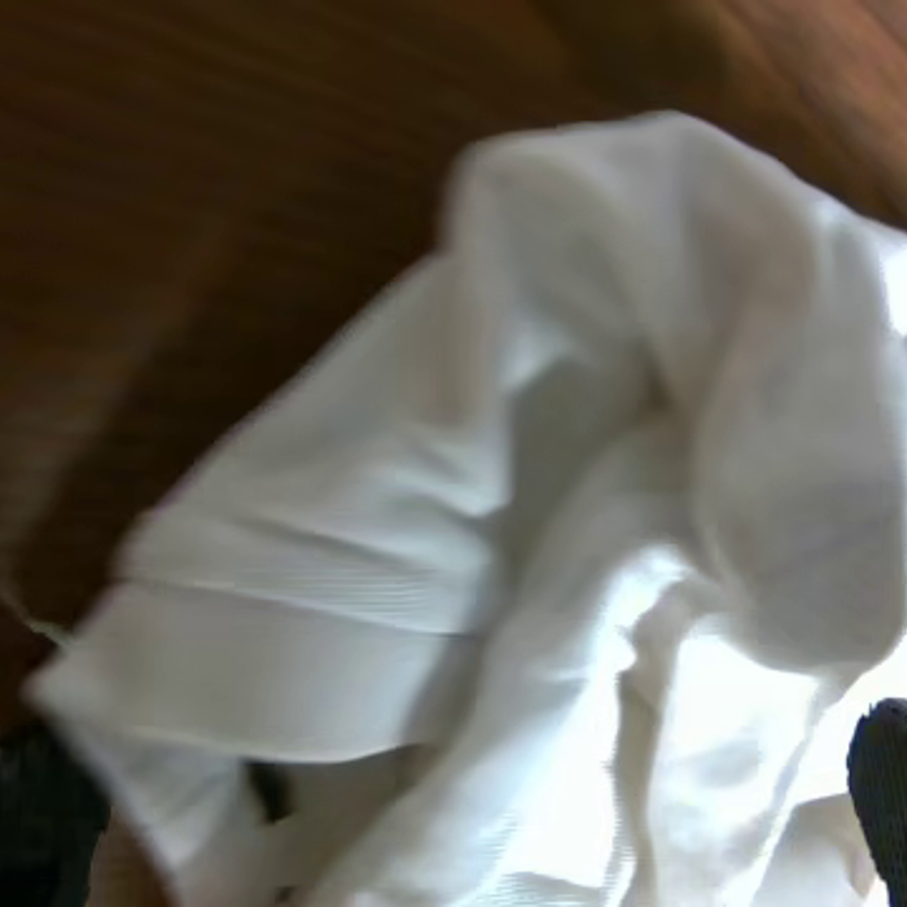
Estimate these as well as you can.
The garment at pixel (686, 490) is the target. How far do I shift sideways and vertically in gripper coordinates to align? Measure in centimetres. right by 2.4, then up by 2.8
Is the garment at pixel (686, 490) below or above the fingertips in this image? Above
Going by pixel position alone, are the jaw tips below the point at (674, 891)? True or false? False
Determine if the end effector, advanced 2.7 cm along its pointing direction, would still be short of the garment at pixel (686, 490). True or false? False
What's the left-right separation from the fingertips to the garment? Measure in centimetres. right by 2.4
